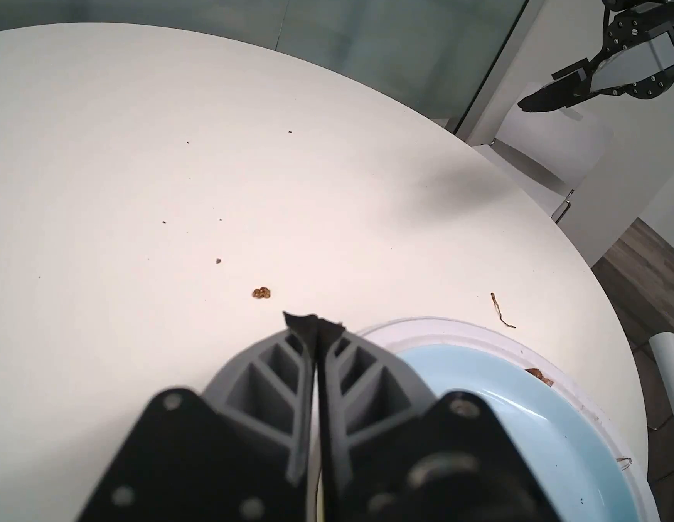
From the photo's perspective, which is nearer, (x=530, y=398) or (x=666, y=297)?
(x=530, y=398)

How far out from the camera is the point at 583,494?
22.8cm

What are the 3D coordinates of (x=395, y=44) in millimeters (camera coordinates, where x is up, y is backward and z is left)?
(717, -1167, -201)

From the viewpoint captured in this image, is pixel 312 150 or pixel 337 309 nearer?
pixel 337 309

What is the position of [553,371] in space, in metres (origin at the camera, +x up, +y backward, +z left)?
(-0.085, -0.279, -0.165)

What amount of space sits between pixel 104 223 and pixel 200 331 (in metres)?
0.11

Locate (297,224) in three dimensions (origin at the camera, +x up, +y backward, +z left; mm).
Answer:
(31, -330, 34)

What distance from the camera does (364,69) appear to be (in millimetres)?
1160

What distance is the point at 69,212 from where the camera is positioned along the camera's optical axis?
0.811 ft

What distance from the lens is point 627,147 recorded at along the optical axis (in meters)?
1.50

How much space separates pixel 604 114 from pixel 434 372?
1825mm

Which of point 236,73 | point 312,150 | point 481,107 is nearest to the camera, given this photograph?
point 312,150

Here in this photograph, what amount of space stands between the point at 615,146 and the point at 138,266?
6.399 feet

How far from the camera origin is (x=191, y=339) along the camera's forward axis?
0.717 feet

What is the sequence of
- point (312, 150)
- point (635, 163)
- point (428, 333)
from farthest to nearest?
point (635, 163) > point (312, 150) > point (428, 333)

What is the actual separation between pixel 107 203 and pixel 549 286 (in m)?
0.44

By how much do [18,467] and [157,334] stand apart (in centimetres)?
9.6

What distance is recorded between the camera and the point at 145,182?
0.30 m

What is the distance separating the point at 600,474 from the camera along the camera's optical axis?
9.26 inches

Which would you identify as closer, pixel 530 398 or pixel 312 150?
pixel 530 398

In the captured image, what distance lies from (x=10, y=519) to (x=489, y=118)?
6.909ft

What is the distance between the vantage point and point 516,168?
1.73 metres

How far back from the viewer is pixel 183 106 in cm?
41.0
